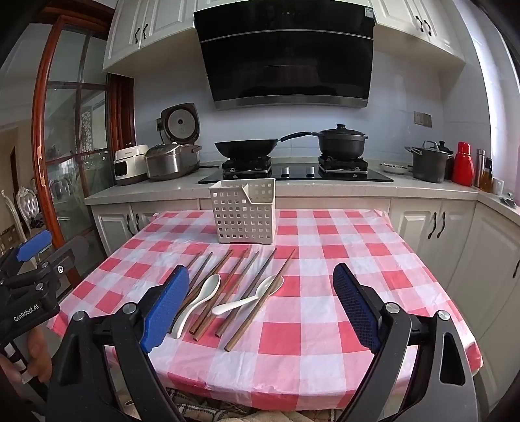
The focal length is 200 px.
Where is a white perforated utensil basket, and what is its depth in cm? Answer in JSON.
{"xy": [242, 204], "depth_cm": 45.4}
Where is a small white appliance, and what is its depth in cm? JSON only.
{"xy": [129, 163], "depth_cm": 94.8}
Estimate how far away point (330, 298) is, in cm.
30.2
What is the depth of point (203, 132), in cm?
120.6
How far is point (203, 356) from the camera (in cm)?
21.2
